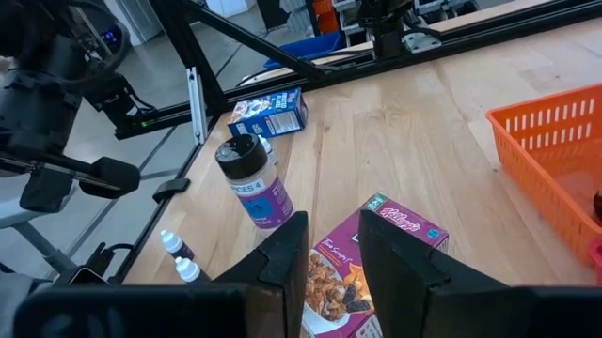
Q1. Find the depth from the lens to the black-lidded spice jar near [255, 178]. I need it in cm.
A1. Roughly 27.7 centimeters

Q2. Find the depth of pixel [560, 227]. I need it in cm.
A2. Roughly 22.9 centimeters

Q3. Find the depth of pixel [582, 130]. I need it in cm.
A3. Roughly 28.8 centimeters

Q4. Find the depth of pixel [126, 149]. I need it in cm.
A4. Roughly 280.1 centimeters

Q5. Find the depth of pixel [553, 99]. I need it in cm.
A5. Roughly 27.5 centimeters

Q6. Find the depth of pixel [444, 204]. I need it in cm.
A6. Roughly 29.4 centimeters

